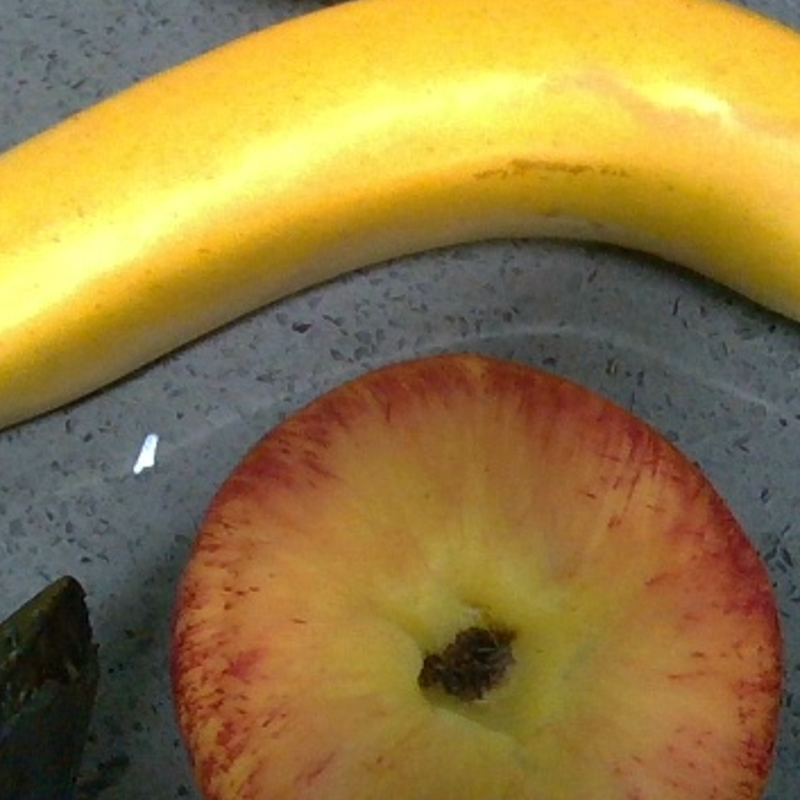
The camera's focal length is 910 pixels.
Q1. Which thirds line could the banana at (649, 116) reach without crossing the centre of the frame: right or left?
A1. right

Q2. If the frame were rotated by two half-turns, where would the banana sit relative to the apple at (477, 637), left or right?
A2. right

